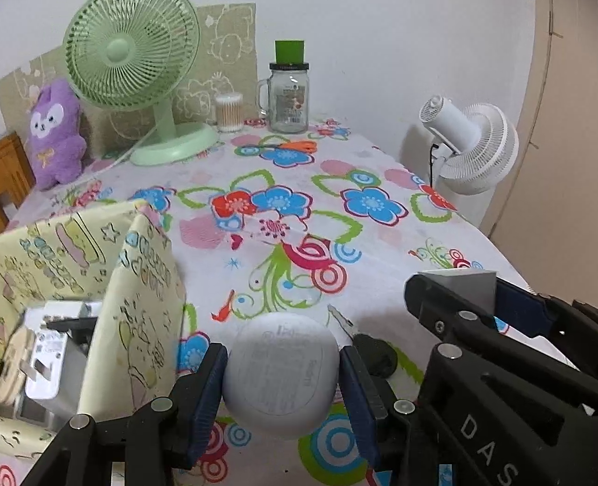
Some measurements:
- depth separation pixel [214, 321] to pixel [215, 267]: 4.3 centimetres
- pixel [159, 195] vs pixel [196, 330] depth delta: 14.3 centimetres
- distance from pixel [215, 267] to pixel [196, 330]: 6.7 centimetres
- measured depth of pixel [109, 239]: 16.6 centimetres
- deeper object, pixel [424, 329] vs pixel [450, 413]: Pixel [424, 329]
